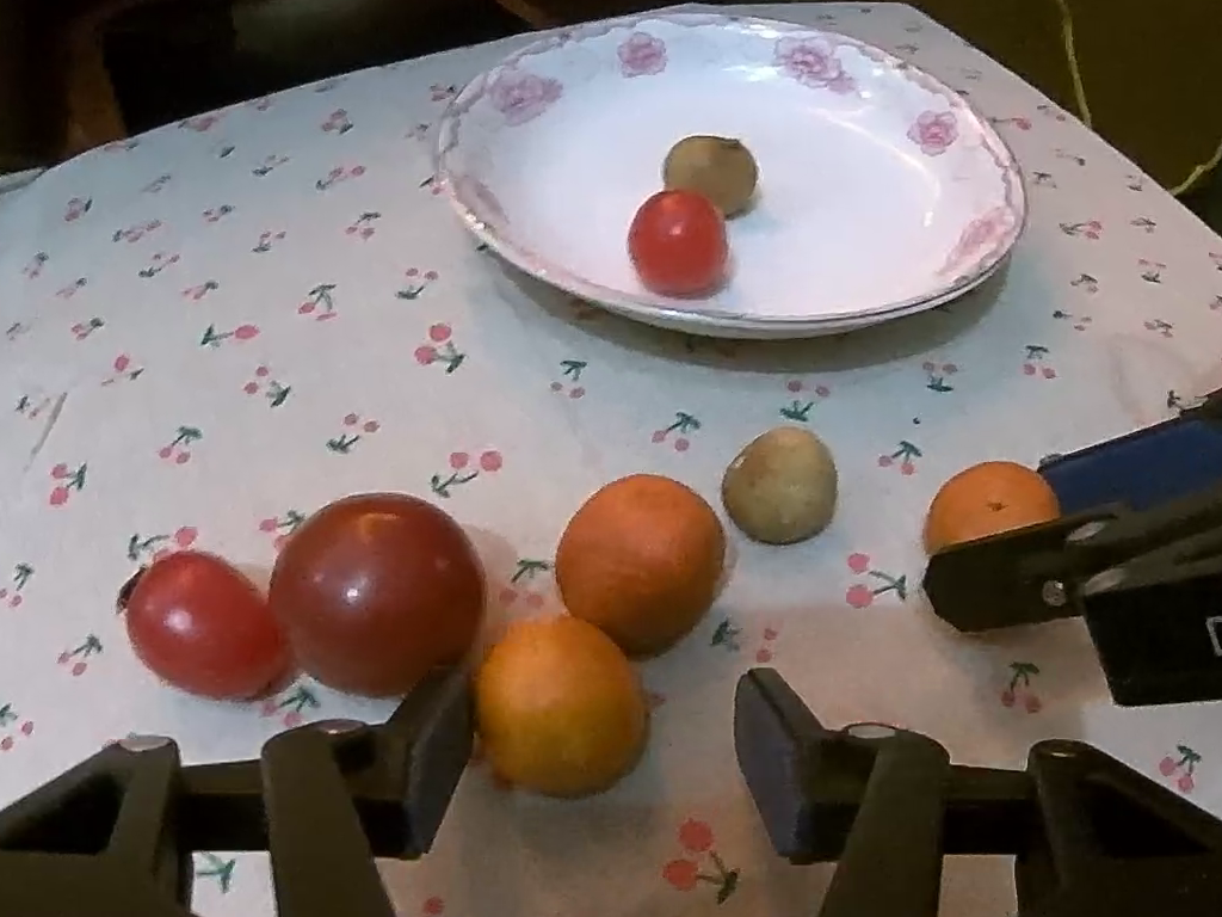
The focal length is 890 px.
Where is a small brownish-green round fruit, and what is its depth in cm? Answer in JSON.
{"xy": [781, 485], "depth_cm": 18.9}
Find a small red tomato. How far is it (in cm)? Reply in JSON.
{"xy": [202, 625], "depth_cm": 16.1}
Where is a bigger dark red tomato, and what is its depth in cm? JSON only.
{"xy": [378, 591], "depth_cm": 15.6}
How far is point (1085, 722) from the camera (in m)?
0.17
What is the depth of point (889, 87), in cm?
29.0
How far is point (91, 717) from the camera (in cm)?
17.0
